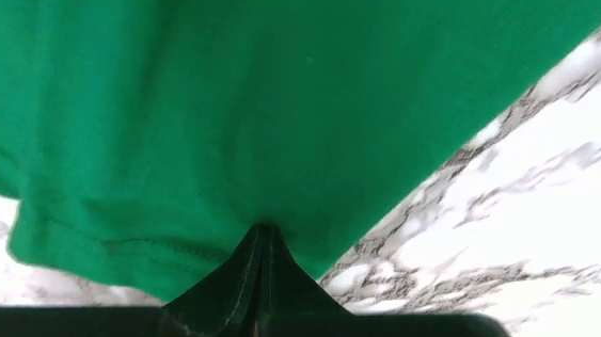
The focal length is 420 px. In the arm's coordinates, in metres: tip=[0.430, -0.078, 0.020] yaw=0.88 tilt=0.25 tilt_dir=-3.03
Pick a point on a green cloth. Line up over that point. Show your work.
Green cloth: at (172, 84)
Going straight down, the gripper lands at: (265, 235)
Gap right in the picture ≈ -0.023 m
Gap up in the picture ≈ 0.059 m
Picture right, in the arm's axes = (cos(yaw), sin(yaw)) = (cos(0.88), sin(0.88)) = (0.637, 0.771)
Picture up, in the arm's axes = (-sin(yaw), cos(yaw)) = (-0.771, 0.637)
Move = gap right × picture right + gap up × picture up = -0.023 × (0.637, 0.771) + 0.059 × (-0.771, 0.637) = (-0.060, 0.020) m
Target = tip + move = (0.430, -0.078) + (-0.060, 0.020) = (0.370, -0.058) m
Length of the move = √((-0.060)² + 0.020²) = 0.063 m
Lined up before moving (within 0.02 m)? 0.063 ≥ 0.02, so no
